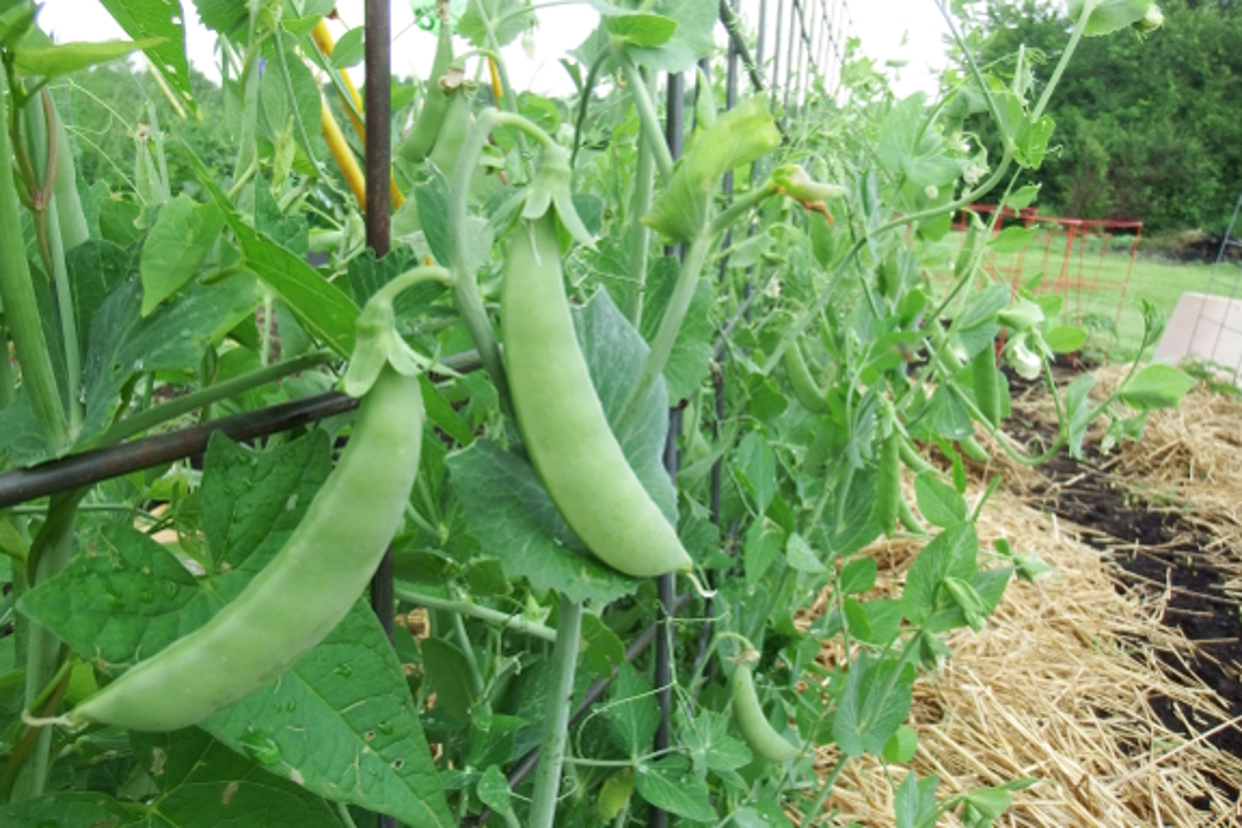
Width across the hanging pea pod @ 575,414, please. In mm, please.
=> 15
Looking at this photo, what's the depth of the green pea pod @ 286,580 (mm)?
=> 196
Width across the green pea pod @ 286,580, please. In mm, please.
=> 15
